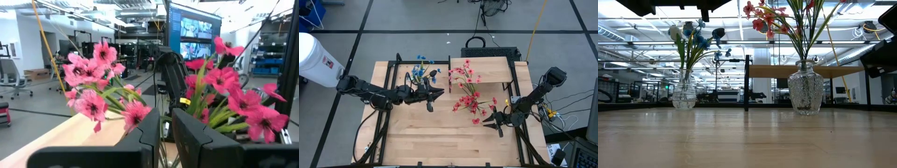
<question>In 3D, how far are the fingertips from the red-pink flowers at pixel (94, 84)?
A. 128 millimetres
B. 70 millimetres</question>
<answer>A.</answer>
